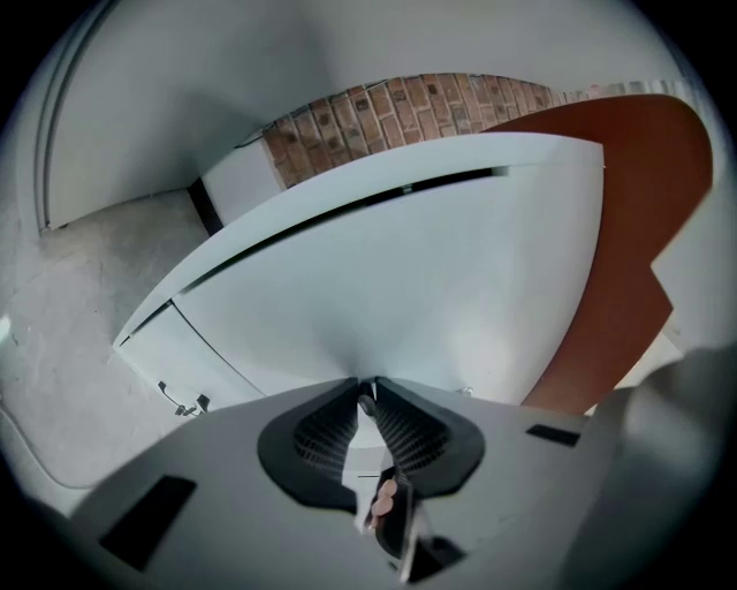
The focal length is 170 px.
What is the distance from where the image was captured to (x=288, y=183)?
19.43 inches

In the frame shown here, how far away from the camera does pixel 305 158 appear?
1.491 feet

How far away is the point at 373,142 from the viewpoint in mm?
435

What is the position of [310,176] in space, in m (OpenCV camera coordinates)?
(-0.187, -0.380, 0.487)

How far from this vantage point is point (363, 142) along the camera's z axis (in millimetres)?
435

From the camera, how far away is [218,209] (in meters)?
0.48

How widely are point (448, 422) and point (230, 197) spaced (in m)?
0.77

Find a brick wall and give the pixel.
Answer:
(392, 110)

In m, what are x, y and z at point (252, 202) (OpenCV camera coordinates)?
(-0.392, -0.312, 0.489)

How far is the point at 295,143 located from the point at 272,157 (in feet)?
0.29

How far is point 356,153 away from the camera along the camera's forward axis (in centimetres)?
45.4

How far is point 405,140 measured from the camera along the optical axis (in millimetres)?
430

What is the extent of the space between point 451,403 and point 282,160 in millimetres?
694

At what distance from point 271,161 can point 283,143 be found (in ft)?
0.24

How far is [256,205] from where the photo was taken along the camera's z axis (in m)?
0.50

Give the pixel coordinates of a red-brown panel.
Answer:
[622,254]
